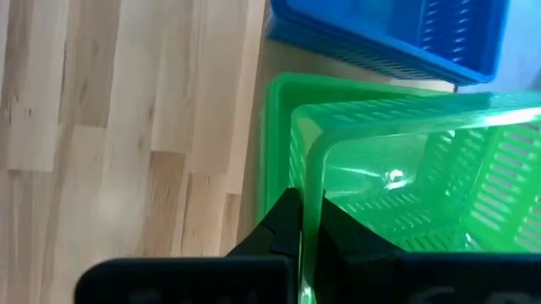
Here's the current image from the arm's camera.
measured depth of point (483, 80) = 222 mm
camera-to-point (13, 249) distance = 270 mm
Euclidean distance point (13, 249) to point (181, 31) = 283 mm
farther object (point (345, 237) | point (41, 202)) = point (41, 202)
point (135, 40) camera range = 295 mm
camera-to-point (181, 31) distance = 311 mm
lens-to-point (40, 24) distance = 263 mm
